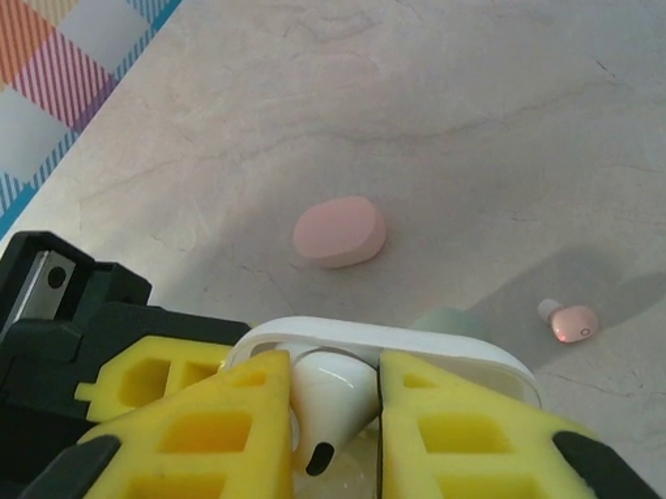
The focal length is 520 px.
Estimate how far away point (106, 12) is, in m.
0.645
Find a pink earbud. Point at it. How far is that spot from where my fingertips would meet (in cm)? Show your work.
Where the fingertips would meet: at (335, 381), depth ~ 9.3 cm
Pink earbud: at (575, 323), depth ~ 24.5 cm
Ahead = object depth - fingertip depth = 24.5 - 9.3 = 15.2 cm
Right of the fingertips ~ 11.8 cm
Down from the fingertips ~ 3.0 cm
Total distance = sqrt(ahead**2 + right**2 + down**2) = sqrt(15.2**2 + 11.8**2 + 3.0**2) = 19.5 cm
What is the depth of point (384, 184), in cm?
35.5
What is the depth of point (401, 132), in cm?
37.1
